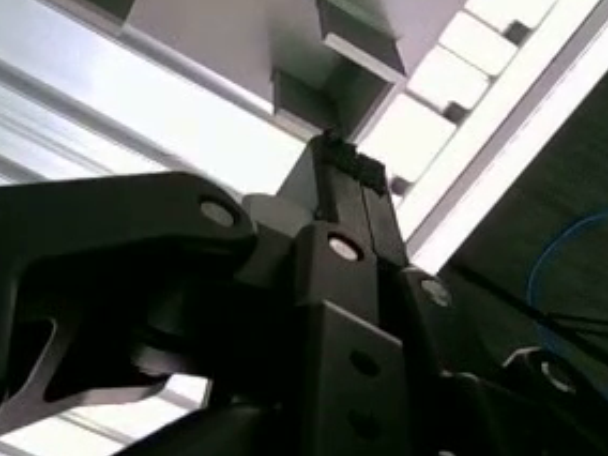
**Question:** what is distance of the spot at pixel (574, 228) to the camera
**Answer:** 51.5 inches

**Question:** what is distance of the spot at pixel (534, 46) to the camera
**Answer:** 13.4 inches

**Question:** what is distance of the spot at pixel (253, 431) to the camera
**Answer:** 3.4 inches

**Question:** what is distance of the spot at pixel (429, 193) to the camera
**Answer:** 14.7 inches

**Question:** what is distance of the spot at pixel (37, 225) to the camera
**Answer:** 3.8 inches

